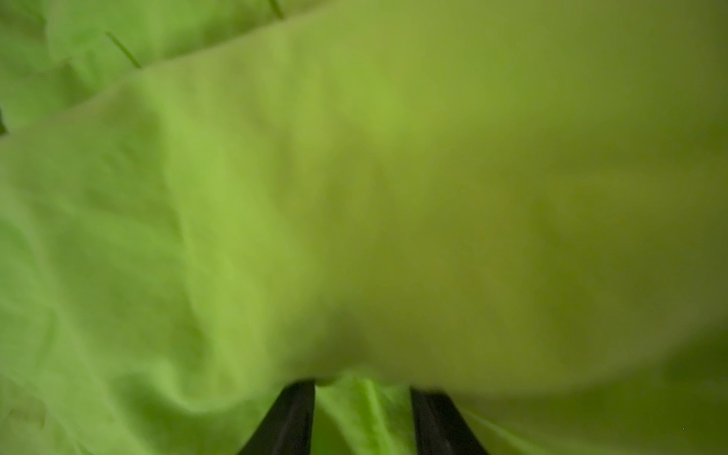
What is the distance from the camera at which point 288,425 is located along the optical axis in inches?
2.55

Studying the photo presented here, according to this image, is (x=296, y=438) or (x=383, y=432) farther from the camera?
(x=383, y=432)

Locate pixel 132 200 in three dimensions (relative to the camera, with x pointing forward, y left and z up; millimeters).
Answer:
(96, 86, 10)

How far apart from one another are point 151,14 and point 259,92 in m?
0.06

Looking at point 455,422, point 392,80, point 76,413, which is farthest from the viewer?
point 76,413

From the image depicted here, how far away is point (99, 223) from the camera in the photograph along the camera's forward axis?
0.320 feet

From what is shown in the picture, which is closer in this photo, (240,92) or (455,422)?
(455,422)

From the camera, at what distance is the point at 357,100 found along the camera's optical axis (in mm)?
84

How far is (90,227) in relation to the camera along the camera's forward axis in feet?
0.32

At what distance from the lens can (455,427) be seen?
0.206ft

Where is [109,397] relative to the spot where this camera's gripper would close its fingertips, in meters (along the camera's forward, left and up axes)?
(0.012, 0.104, -0.016)

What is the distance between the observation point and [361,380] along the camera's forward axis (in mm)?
105

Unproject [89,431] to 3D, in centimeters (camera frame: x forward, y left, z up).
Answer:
(12.0, 12.9, -9.0)

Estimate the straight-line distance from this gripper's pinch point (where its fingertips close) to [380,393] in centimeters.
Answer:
1.7

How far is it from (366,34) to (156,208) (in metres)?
0.10

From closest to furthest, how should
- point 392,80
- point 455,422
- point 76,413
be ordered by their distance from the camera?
point 455,422, point 392,80, point 76,413

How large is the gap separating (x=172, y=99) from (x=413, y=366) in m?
0.13

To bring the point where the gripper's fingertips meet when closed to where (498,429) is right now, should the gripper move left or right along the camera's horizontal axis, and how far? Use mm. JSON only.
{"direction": "right", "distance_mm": 51}

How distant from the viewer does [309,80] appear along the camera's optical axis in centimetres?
8.4

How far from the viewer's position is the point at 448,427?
0.206ft

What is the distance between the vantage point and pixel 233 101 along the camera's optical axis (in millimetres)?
87

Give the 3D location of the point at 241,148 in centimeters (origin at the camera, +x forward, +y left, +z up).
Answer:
(8.8, 4.1, 2.6)

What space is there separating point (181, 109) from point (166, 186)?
0.03m

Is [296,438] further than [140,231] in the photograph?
No

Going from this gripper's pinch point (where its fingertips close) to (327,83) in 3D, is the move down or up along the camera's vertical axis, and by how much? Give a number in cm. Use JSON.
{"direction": "up", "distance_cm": 9.5}

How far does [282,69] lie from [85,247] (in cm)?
9.8

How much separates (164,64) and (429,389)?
0.453 feet
